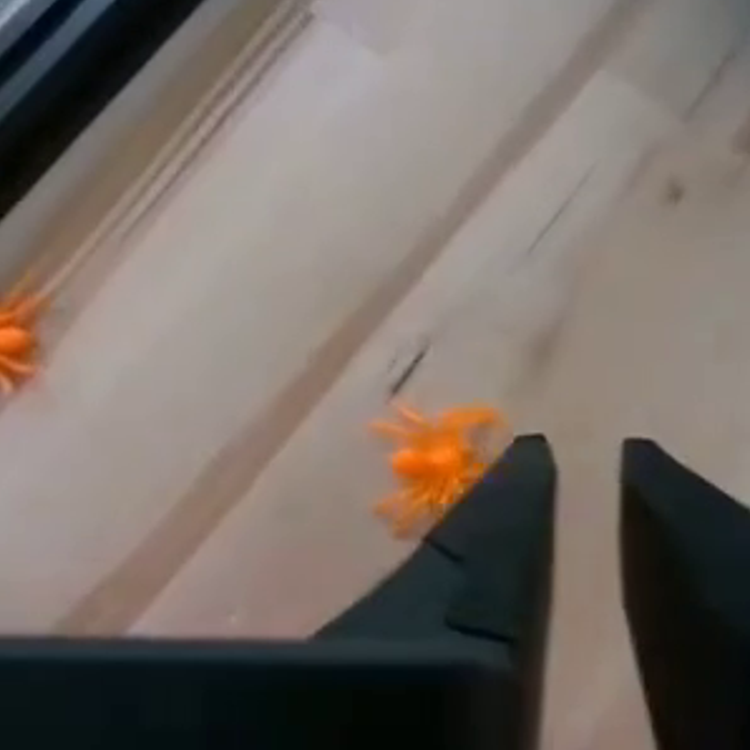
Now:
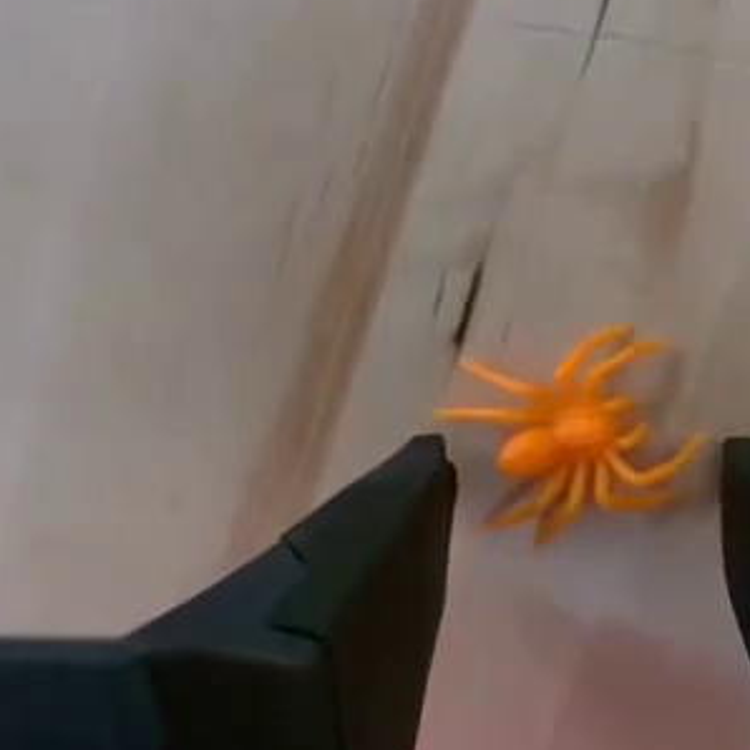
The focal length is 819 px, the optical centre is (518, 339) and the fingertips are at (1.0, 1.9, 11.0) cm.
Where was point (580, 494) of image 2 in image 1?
[430, 496]
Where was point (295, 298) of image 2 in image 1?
[315, 336]
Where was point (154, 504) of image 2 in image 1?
[176, 427]
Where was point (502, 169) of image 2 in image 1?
[456, 304]
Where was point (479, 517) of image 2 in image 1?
[373, 498]
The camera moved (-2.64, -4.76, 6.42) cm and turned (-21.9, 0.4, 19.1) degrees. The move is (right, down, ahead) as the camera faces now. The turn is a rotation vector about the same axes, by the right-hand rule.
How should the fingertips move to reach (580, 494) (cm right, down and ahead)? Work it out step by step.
Match in image 1: (430, 496)
Lens distortion: small
Without the rotation = (430, 496) rotated by (21.9, -0.4, -19.1) degrees = (429, 206)
Shift in y = 206 − 494 = -288 px
Pixels from centre = 206 − 339 = -133 px
Depth = (focal length × move down − pixels from centre × move ahead) / shift = (819 × (-4.76) − (-133) × 6.42) / (-288) = (-3898.44 − (-853.86)) / (-288) = -3044.58 / (-288) = 10.6 cm
Right of the camera = (x − centre x) × depth / focal length = (580 − 518) × 10.6 / 819 = 0.8 cm
Down from the camera = (y − centre y) × depth / focal length = (494 − 339) × 10.6 / 819 = 2.0 cm
Offset = (right, down, depth) − fingertips = (0.8, 2.0, 10.6) − (1.0, 1.9, 11.0) = (-0.2, 0.1, -0.4) cm
Between the fingers? yes
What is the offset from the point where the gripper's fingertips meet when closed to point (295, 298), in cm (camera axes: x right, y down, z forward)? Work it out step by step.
Match in image 1: (315, 336)
Lens distortion: small
Without the rotation = (315, 336) rotated by (21.9, -0.4, -19.1) degrees = (253, 88)
Shift in y = 88 − 298 = -210 px
Pixels from centre = 88 − 339 = -251 px
Depth = (focal length × move down − pixels from centre × move ahead) / shift = (819 × (-4.76) − (-251) × 6.42) / (-210) = (-3898.44 − (-1611.42)) / (-210) = -2287.02 / (-210) = 10.9 cm
Right of the camera = (x − centre x) × depth / focal length = (295 − 518) × 10.9 / 819 = -3.0 cm
Down from the camera = (y − centre y) × depth / focal length = (298 − 339) × 10.9 / 819 = -0.5 cm
Offset = (right, down, depth) − fingertips = (-3.0, -0.5, 10.9) − (1.0, 1.9, 11.0) = (-4.0, -2.4, -0.1) cm
Between the fingers? no
